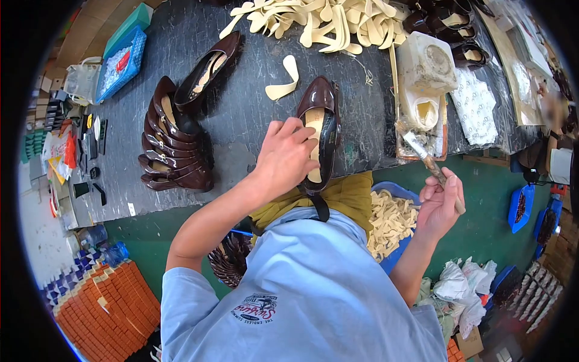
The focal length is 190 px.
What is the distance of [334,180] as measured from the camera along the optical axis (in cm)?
54.5

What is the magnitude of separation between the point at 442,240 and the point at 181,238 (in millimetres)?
1726

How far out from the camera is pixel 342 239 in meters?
0.376

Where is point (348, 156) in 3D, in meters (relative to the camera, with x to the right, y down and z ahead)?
(0.099, -0.054, 0.396)

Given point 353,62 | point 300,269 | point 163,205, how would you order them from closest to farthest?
point 300,269 < point 353,62 < point 163,205

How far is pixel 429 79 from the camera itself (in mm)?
241

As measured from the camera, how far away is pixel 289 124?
300 mm

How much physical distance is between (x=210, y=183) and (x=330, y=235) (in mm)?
311

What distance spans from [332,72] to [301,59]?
3.08 inches

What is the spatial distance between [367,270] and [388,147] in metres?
0.267

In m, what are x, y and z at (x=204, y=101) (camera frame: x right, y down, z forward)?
(-0.252, -0.205, 0.396)

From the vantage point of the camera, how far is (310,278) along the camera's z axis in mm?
287

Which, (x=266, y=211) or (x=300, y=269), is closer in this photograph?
(x=300, y=269)

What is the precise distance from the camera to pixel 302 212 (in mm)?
473

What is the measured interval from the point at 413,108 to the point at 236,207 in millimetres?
395

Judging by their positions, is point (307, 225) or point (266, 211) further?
point (266, 211)

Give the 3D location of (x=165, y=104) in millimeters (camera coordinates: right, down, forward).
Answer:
(-364, -202, 361)

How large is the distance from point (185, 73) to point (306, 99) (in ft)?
1.188

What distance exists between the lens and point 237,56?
36.8 cm

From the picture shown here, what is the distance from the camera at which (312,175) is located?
39.3cm

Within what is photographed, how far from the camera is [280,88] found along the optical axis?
1.198ft

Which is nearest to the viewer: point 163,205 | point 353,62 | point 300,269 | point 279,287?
point 279,287
